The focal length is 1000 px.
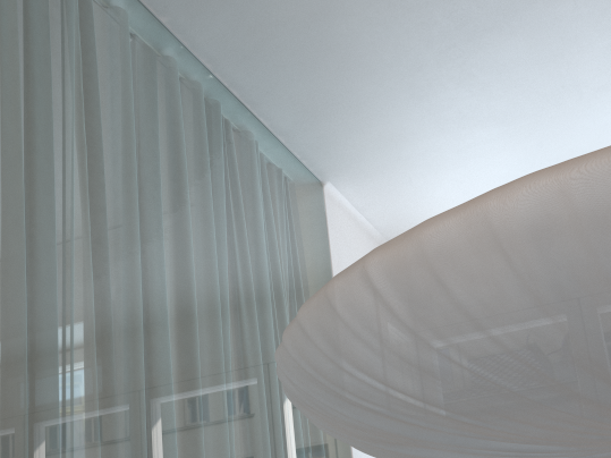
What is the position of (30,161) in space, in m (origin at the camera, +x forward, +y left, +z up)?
(1.94, 0.53, 0.13)

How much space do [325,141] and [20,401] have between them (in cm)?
182

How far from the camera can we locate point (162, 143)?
2499mm

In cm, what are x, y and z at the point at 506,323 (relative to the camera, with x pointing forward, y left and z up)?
(113, -23, -11)

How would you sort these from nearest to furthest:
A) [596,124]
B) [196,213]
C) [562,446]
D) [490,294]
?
[490,294]
[562,446]
[196,213]
[596,124]

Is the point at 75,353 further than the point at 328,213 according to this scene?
No

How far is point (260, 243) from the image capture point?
293 cm

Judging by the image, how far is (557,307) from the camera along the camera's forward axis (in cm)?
110

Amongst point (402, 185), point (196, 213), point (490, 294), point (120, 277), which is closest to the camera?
point (490, 294)

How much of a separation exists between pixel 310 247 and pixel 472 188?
30.9 inches

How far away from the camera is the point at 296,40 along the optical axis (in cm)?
281

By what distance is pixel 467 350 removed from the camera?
1.20 meters

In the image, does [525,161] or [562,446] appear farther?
[525,161]

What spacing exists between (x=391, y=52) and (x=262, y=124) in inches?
19.7

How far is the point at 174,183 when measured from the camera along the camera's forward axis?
250 cm

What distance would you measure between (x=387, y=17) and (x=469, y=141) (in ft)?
2.65

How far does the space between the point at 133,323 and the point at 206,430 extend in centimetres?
36

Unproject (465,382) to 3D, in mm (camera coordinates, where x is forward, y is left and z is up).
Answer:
(1261, -202, -194)

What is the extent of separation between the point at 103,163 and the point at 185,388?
21.4 inches

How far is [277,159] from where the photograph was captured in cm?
324

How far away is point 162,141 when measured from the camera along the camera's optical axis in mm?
2503

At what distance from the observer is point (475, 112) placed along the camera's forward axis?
3272mm

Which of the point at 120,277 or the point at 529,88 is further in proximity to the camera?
the point at 529,88
